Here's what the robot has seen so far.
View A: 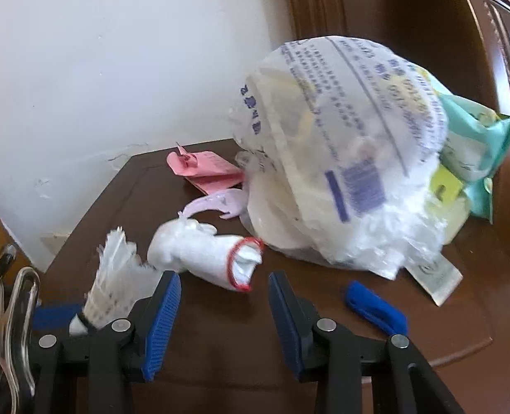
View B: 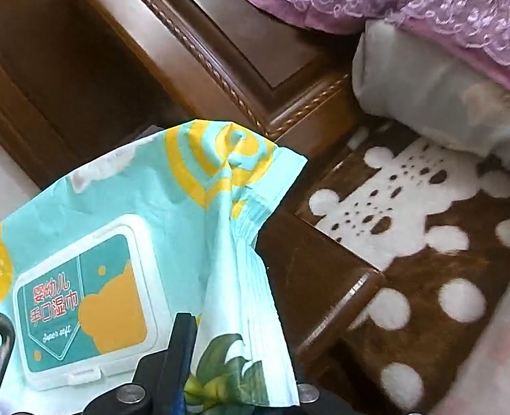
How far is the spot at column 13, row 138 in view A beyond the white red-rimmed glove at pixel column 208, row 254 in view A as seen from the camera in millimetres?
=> Close to 209 millimeters.
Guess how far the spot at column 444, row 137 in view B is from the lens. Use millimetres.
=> The depth is 255 millimeters.
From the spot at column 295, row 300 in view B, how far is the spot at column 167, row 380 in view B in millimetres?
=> Around 104 millimeters.
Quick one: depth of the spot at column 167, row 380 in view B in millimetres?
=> It's 79 millimeters away.
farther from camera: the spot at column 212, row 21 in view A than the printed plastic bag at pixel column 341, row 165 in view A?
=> Yes.
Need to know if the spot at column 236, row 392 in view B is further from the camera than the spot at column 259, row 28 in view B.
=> No.
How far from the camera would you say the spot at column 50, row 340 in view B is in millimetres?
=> That's 134 millimeters.
